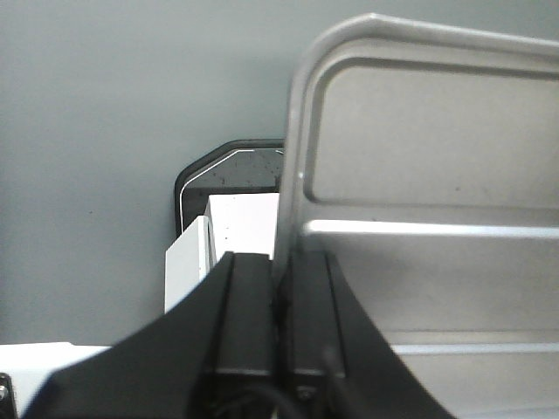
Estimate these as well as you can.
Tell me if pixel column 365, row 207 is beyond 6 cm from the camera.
Yep
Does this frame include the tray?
Yep
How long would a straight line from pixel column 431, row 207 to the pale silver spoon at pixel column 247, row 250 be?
Not in this picture
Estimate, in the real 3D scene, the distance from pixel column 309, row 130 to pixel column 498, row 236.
Around 6.5 cm
